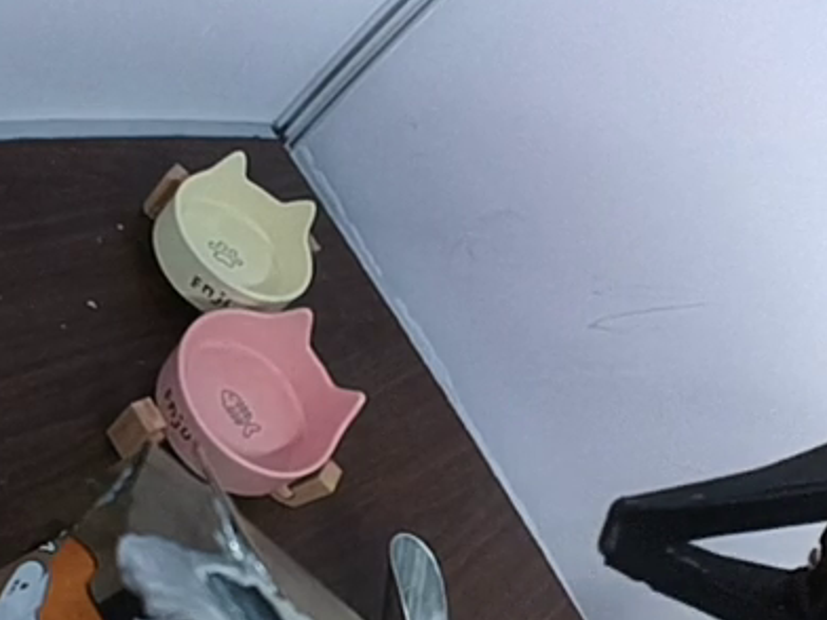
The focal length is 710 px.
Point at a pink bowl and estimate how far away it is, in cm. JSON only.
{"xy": [247, 395], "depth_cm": 49.7}
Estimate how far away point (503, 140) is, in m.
0.669
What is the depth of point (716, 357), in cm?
61.1
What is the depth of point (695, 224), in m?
0.591
